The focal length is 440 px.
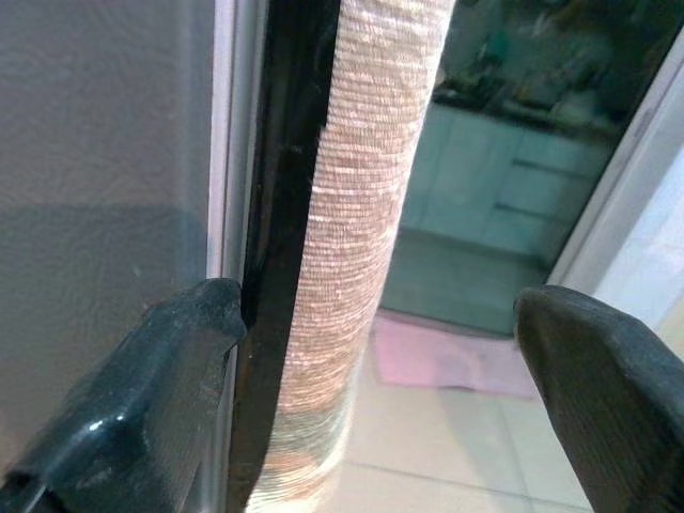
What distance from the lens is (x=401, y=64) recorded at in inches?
3.20

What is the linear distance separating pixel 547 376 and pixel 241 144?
7.7cm

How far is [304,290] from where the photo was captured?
96 millimetres

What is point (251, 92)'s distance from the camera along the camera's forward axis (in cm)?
7.9

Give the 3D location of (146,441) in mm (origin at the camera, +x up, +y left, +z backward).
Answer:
(-25, 28, -60)

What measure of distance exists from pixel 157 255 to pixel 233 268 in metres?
0.02

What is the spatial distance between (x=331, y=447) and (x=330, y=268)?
7.8cm

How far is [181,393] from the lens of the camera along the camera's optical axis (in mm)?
68

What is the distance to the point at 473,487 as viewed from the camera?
93.8 centimetres

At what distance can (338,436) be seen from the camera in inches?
5.77

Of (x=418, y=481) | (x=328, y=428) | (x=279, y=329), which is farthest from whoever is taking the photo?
(x=418, y=481)

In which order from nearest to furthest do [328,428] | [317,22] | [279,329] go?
[317,22]
[279,329]
[328,428]

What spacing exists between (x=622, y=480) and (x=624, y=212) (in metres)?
1.16

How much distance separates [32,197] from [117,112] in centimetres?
2.8

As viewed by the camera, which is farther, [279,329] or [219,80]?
[279,329]

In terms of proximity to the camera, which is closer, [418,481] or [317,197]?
[317,197]

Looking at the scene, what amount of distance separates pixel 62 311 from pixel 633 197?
3.880ft

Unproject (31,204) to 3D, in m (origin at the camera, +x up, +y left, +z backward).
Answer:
(0.011, 0.066, -0.091)

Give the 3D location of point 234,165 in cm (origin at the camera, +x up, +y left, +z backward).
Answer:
(1.9, 2.2, -8.7)

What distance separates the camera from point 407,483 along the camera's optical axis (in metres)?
0.93

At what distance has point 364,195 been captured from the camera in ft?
0.30

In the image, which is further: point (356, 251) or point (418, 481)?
point (418, 481)

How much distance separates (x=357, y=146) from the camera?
8.6 centimetres
